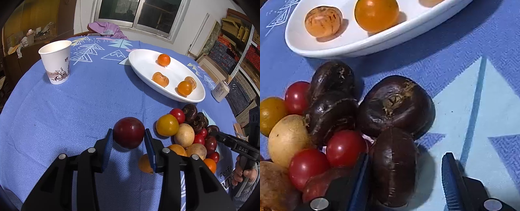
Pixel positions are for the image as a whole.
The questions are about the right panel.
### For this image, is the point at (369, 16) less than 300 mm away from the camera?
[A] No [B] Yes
B

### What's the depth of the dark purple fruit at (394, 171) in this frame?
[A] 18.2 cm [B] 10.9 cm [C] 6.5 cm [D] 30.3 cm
B

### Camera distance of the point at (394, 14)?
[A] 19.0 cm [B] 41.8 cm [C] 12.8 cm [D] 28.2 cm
A

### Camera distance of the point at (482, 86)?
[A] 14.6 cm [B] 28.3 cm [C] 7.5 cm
A

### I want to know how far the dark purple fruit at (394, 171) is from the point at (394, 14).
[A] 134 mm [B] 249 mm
A

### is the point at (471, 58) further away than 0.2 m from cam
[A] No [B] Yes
A

